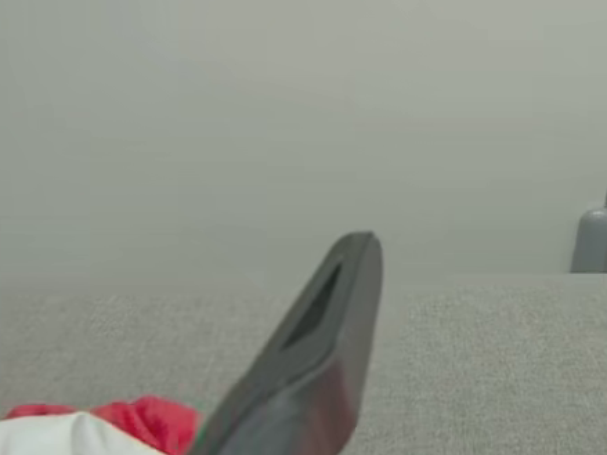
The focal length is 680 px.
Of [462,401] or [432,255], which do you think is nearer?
[462,401]

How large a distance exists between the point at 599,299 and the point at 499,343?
3.32 inches

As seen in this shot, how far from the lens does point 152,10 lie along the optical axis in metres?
0.670

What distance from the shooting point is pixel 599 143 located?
0.677 m

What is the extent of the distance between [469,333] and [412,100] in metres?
0.362

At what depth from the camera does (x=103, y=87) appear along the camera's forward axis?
0.717m

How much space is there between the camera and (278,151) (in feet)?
2.395

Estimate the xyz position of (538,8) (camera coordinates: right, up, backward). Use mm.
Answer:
(217, 211, -613)

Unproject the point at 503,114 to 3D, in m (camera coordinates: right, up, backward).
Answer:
(0.200, 0.117, -0.675)

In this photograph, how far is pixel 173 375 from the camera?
0.359 metres

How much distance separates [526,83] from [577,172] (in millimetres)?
122

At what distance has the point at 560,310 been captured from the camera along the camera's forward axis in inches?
15.21

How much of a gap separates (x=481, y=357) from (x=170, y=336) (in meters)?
0.161

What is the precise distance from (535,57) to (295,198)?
292 mm

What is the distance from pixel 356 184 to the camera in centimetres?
73.9

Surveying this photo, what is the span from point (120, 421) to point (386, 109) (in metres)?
0.458

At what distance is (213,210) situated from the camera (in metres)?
0.775

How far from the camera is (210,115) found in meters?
0.718

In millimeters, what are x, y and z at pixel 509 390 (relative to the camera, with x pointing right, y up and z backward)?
(98, -81, -324)
